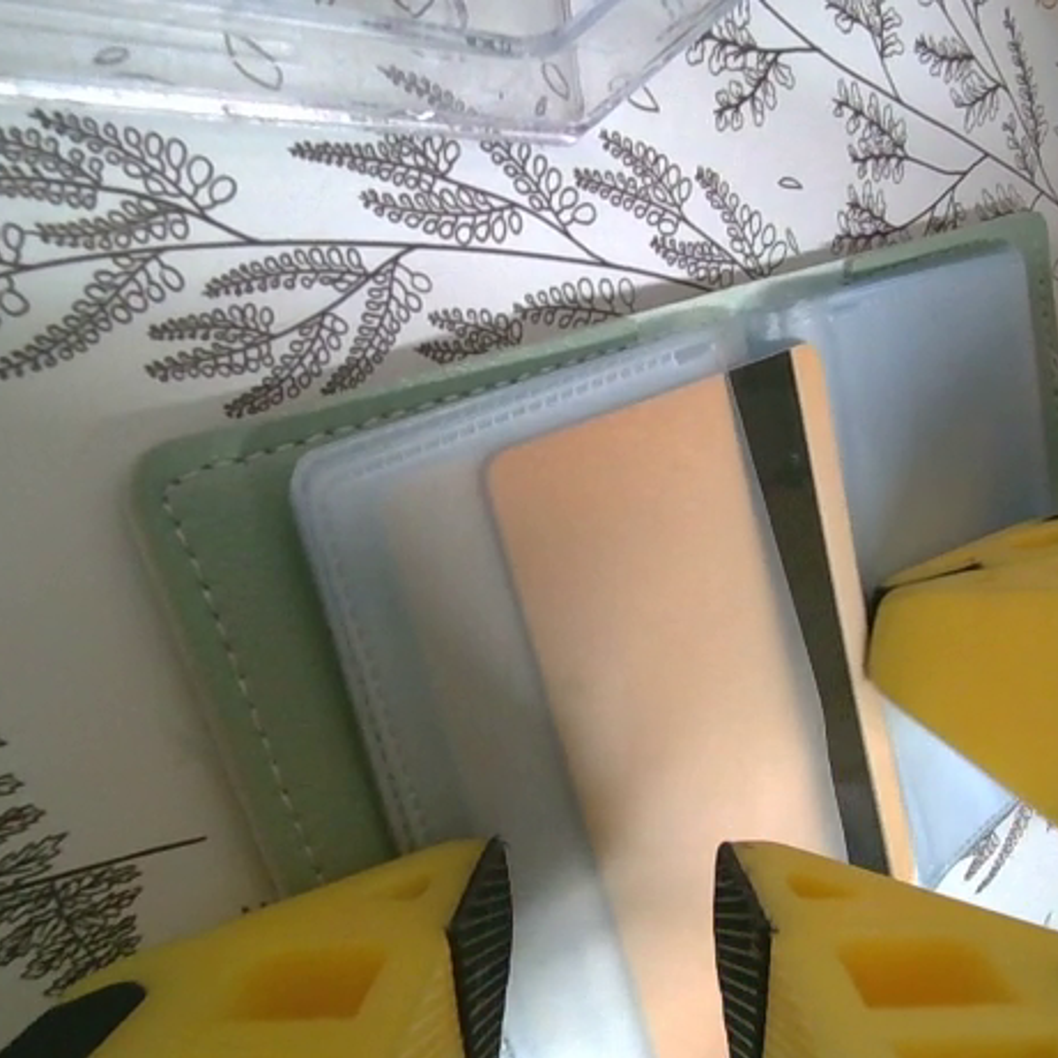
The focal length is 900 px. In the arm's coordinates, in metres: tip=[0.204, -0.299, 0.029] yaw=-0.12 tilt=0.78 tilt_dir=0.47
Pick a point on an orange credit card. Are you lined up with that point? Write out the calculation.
Orange credit card: at (645, 668)
Where the gripper would land if lowered straight down: (558, 855)
Gap right in the picture ≈ 0.013 m
Gap up in the picture ≈ 0.021 m
Picture right, in the arm's axes = (cos(yaw), sin(yaw)) = (cos(-0.12), sin(-0.12)) = (0.993, -0.120)
Picture up, in the arm's axes = (-sin(yaw), cos(yaw)) = (0.120, 0.993)
Move = gap right × picture right + gap up × picture up = 0.013 × (0.993, -0.120) + 0.021 × (0.120, 0.993) = (0.015, 0.019) m
New position = tip + move = (0.204, -0.299) + (0.015, 0.019) = (0.219, -0.280) m
Distance to move = √(0.015² + 0.019²) = 0.024 m
Lined up (within 0.02 m)? 0.024 ≥ 0.02, so no
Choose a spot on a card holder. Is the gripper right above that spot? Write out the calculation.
Card holder: at (219, 622)
Where the gripper would land if lowered straight down: (558, 855)
Gap right in the picture ≈ -0.034 m
Gap up in the picture ≈ 0.029 m
Picture right, in the arm's axes = (cos(yaw), sin(yaw)) = (cos(-0.12), sin(-0.12)) = (0.993, -0.120)
Picture up, in the arm's axes = (-sin(yaw), cos(yaw)) = (0.120, 0.993)
Move = gap right × picture right + gap up × picture up = -0.034 × (0.993, -0.120) + 0.029 × (0.120, 0.993) = (-0.030, 0.033) m
New position = tip + move = (0.204, -0.299) + (-0.030, 0.033) = (0.174, -0.266) m
Distance to move = √((-0.030)² + 0.033²) = 0.045 m
Lined up (within 0.02 m)? 0.045 ≥ 0.02, so no
